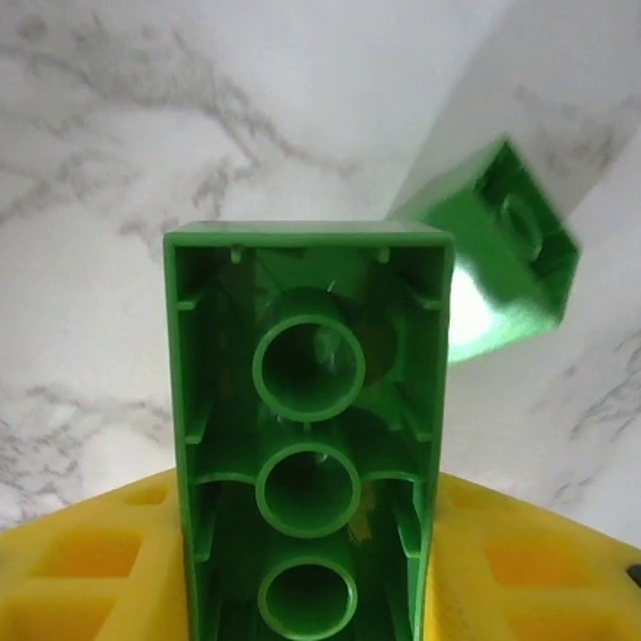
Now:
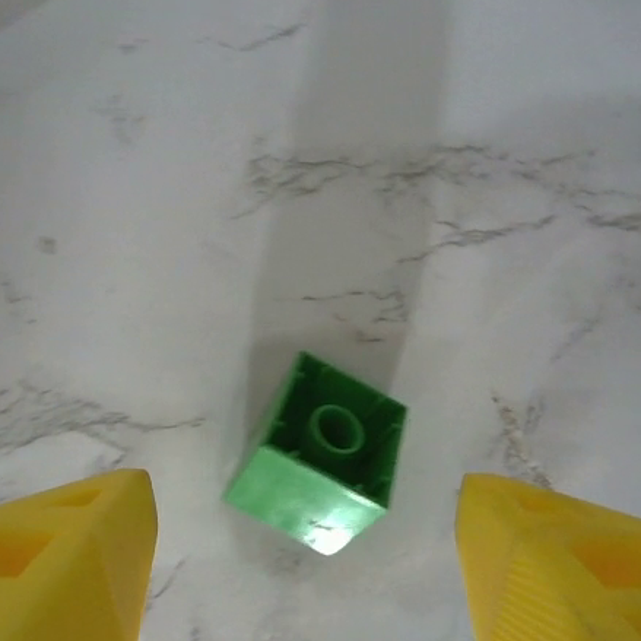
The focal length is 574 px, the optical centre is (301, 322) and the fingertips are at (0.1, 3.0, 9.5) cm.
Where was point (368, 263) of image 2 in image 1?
[598, 84]
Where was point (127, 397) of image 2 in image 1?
[284, 107]
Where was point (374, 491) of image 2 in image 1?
[554, 299]
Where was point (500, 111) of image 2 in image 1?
out of view
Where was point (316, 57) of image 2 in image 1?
out of view
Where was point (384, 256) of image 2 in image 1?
[617, 85]
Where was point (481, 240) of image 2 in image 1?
out of view
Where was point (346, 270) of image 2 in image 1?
[572, 82]
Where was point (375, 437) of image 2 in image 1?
[549, 260]
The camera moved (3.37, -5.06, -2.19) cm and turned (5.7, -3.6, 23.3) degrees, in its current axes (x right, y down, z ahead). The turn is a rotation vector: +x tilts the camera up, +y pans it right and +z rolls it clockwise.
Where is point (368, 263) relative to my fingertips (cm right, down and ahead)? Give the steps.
In image 1: (598, 84)
Lens distortion: small
Without the rotation = (598, 84) rotated by (-5.7, 3.6, -23.3) degrees = (523, 39)
Parallax in y = 39 - 263 = -224 px
Pixels from centre = 39 - 322 = -283 px
Depth = (focal length * move down - pixels from centre * move ahead) / parallax = (574 * (-5.06) - (-283) * (-2.19)) / (-224) = (-2904.44 - 619.77) / (-224) = -3524.21 / (-224) = 15.7 cm
Right of the camera = (x - centre x) * depth / focal length = (368 - 301) * 15.7 / 574 = 1.8 cm
Down from the camera = (y - centre y) * depth / focal length = (263 - 322) * 15.7 / 574 = -1.6 cm
From the fingertips = (right, down, depth) - fingertips = (1.8, -1.6, 15.7) - (0.1, 3.0, 9.5) = (1.7, -4.6, 6.2) cm
Between the fingers? no
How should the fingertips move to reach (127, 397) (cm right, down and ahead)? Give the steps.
In image 1: (284, 107)
Lens distortion: small
Without the rotation = (284, 107) rotated by (-5.7, 3.6, -23.3) degrees = (249, 185)
Parallax in y = 185 - 397 = -212 px
Pixels from centre = 185 - 322 = -137 px
Depth = (focal length * move down - pixels from centre * move ahead) / parallax = (574 * (-5.06) - (-137) * (-2.19)) / (-212) = (-2904.44 - 300.03) / (-212) = -3204.47 / (-212) = 15.1 cm
Right of the camera = (x - centre x) * depth / focal length = (127 - 301) * 15.1 / 574 = -4.6 cm
Down from the camera = (y - centre y) * depth / focal length = (397 - 322) * 15.1 / 574 = 2.0 cm
From the fingertips = (right, down, depth) - fingertips = (-4.6, 2.0, 15.1) - (0.1, 3.0, 9.5) = (-4.7, -1.0, 5.6) cm
Between the fingers? no
